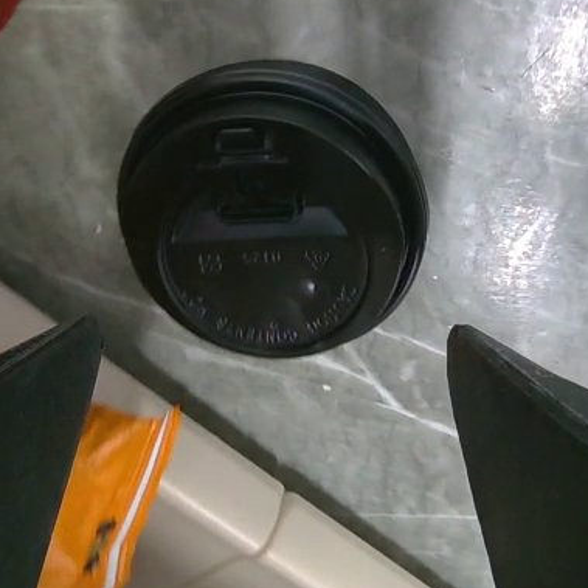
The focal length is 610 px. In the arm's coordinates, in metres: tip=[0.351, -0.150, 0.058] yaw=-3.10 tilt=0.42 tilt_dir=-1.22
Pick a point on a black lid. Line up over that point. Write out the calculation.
Black lid: pixel (275, 211)
Spot straight below the gripper: (289, 283)
Gap right in the picture ≈ -0.003 m
Gap up in the picture ≈ 0.023 m
Picture right, in the arm's axes = (cos(yaw), sin(yaw)) = (cos(-3.10), sin(-3.10)) = (-0.999, -0.042)
Picture up, in the arm's axes = (-sin(yaw), cos(yaw)) = (0.042, -0.999)
Move = gap right · picture right + gap up · picture up = -0.003 · (-0.999, -0.042) + 0.023 · (0.042, -0.999) = (0.004, -0.023) m
Target = tip + move = (0.351, -0.150) + (0.004, -0.023) = (0.355, -0.173) m
Length of the move = √(0.004² + (-0.023)²) = 0.023 m
Lined up already (within 0.02 m)? 0.023 ≥ 0.02, so no
